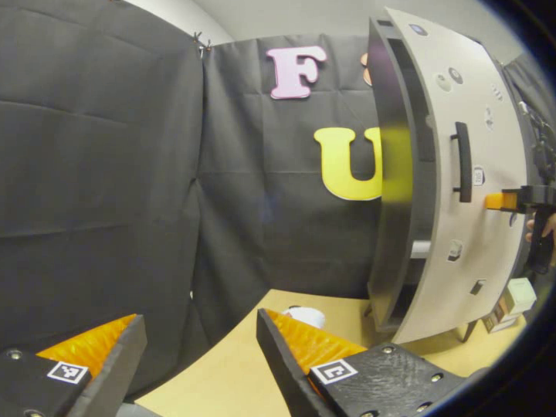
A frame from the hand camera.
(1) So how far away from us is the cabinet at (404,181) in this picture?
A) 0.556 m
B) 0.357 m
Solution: A
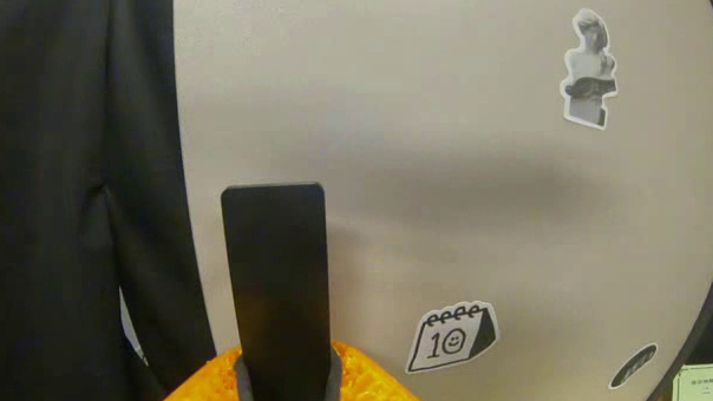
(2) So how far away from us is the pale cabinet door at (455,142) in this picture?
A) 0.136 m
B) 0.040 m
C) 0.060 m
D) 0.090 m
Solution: A
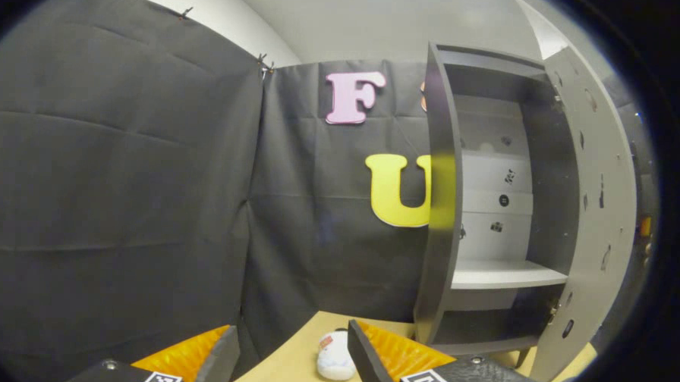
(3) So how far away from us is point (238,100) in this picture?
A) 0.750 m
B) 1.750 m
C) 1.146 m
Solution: C
